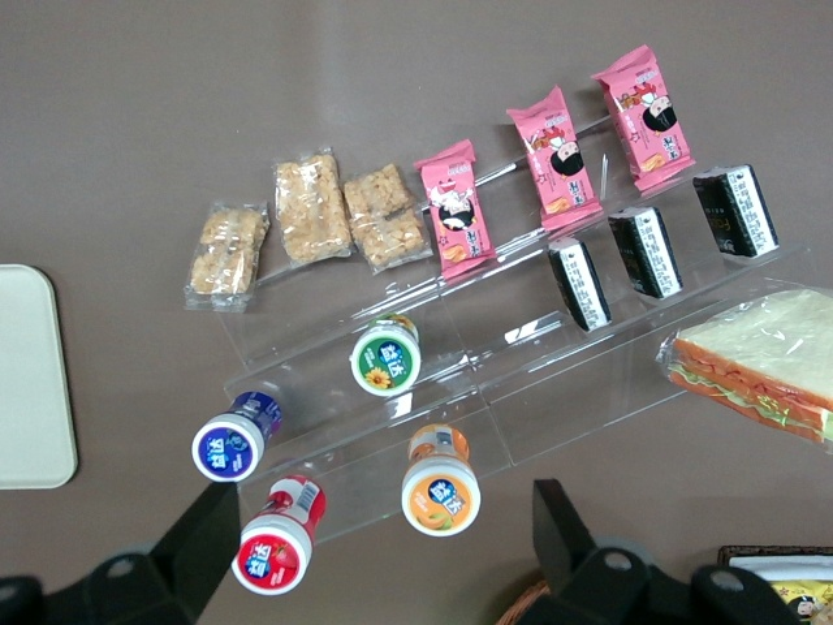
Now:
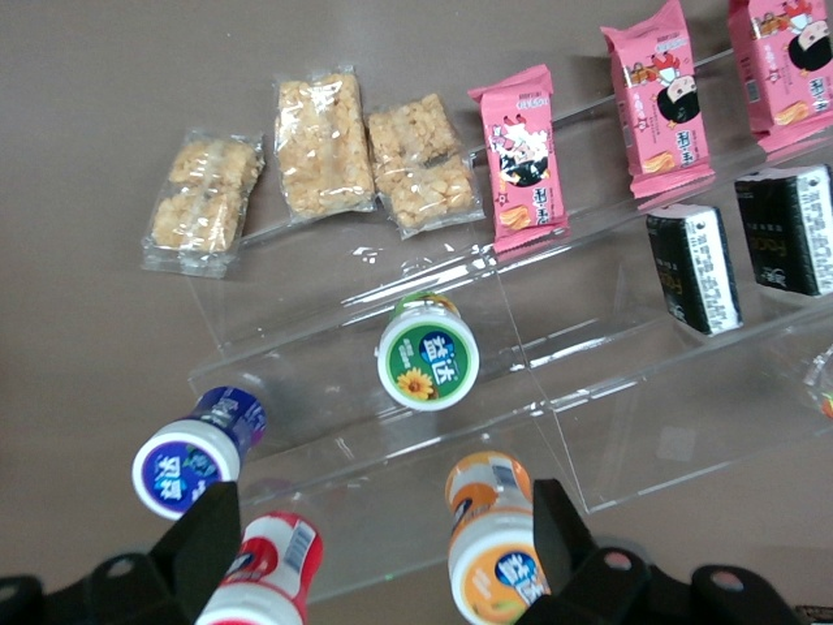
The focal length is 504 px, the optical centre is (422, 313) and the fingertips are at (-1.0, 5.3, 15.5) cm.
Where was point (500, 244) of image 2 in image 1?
[446, 273]
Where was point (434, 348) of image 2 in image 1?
[388, 353]
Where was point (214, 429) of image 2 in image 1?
[245, 419]
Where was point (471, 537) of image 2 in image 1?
[412, 473]
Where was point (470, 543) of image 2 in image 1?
[411, 477]
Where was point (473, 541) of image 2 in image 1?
[413, 475]
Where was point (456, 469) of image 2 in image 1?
[414, 437]
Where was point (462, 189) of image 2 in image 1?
[414, 235]
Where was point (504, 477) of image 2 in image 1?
[443, 438]
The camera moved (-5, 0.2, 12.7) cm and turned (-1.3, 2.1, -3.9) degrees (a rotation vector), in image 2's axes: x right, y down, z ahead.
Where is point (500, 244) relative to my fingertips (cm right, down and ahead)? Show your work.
Match in image 1: (446, 273)
Lens distortion: small
With the camera's turn undone = (446, 273) rotated by (1.3, -2.1, 3.9) degrees = (431, 263)
Disparity in x = 431 - 500 = -69 px
Pixels from centre = 431 - 422 = 9 px
Depth = (focal length * move right - pixels from centre * move ahead) / disparity = (504 * (-5) - 9 * 12.7) / (-69) = (-2520 - 114.3) / (-69) = -2634.3 / (-69) = 38.2 cm
Right of the camera = (x - centre x) * depth / focal length = (500 - 422) * 38.2 / 504 = 5.9 cm
Down from the camera = (y - centre y) * depth / focal length = (244 - 313) * 38.2 / 504 = -5.2 cm
Offset = (right, down, depth) - fingertips = (5.9, -5.2, 38.2) - (-1.0, 5.3, 15.5) = (6.9, -10.5, 22.7) cm
If I closed now, would that point be between the fingertips? no
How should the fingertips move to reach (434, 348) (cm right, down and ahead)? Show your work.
Match in image 1: (388, 353)
Lens distortion: small
With the camera's turn undone = (388, 353) rotated by (1.3, -2.1, 3.9) degrees = (367, 339)
Disparity in x = 367 - 434 = -67 px
Pixels from centre = 367 - 422 = -55 px
Depth = (focal length * move right - pixels from centre * move ahead) / disparity = (504 * (-5) - (-55) * 12.7) / (-67) = (-2520 - (-698.5)) / (-67) = -1821.5 / (-67) = 27.2 cm
Right of the camera = (x - centre x) * depth / focal length = (434 - 422) * 27.2 / 504 = 0.6 cm
Down from the camera = (y - centre y) * depth / focal length = (348 - 313) * 27.2 / 504 = 1.9 cm
Offset = (right, down, depth) - fingertips = (0.6, 1.9, 27.2) - (-1.0, 5.3, 15.5) = (1.6, -3.4, 11.7) cm
If I closed now, would that point be between the fingertips? no
